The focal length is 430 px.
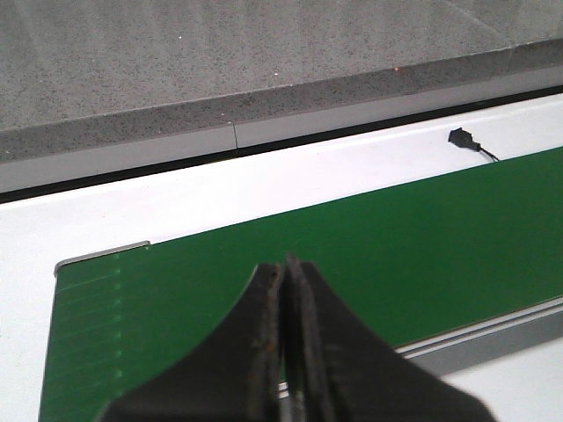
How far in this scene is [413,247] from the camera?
35.7 centimetres

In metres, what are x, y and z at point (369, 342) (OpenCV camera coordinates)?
(0.015, 0.026, 0.073)

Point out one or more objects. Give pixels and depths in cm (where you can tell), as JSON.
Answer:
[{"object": "wire", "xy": [462, 137]}, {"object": "green conveyor belt", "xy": [396, 238], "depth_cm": 36.6}]

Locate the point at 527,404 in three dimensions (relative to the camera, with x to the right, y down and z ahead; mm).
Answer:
(183, 159, 324)

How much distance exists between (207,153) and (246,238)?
0.224m

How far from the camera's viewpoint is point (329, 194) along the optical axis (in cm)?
51.2

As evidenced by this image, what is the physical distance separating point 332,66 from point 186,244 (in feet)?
1.006

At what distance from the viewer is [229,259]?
0.360 m

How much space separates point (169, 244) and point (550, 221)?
326 millimetres

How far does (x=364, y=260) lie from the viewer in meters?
0.351

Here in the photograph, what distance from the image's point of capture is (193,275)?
13.77 inches

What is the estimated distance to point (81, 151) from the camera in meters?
0.517

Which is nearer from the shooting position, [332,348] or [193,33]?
[332,348]

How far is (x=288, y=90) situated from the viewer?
0.522 m

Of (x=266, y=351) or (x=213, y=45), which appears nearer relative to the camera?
(x=266, y=351)

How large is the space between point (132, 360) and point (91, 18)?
2.007 feet

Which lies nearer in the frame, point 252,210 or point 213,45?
point 252,210

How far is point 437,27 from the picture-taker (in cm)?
62.0
